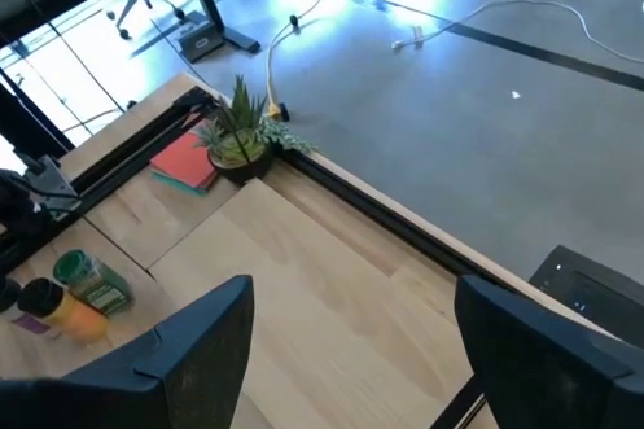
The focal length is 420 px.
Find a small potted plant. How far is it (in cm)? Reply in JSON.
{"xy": [241, 136], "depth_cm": 62.2}
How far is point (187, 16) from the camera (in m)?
2.773
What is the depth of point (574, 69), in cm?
172.1
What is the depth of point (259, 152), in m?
0.620
